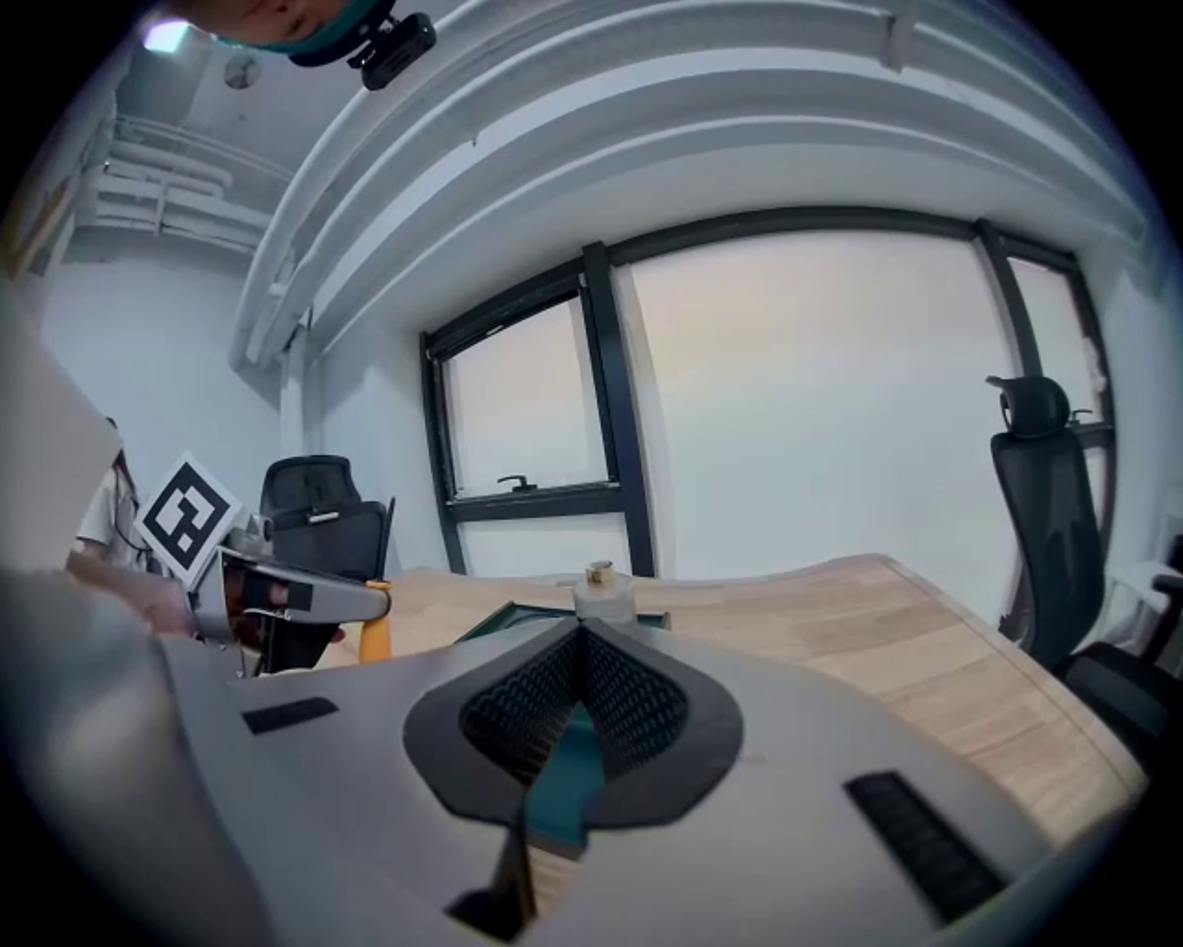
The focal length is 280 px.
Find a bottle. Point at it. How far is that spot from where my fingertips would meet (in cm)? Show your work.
Where the fingertips would meet: pixel (570, 609), depth ≈ 10.7 cm
Bottle: pixel (605, 596), depth ≈ 26.4 cm
Ahead = object depth - fingertip depth = 26.4 - 10.7 = 15.7 cm
Right of the fingertips ≈ 2.4 cm
Down from the fingertips ≈ 6.5 cm
Straight-line distance = √(ahead² + right² + down²) = √(15.7² + 2.4² + 6.5²) = 17.2 cm
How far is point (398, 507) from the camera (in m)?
1.00
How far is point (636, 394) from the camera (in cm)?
85.7
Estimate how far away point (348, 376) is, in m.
1.04
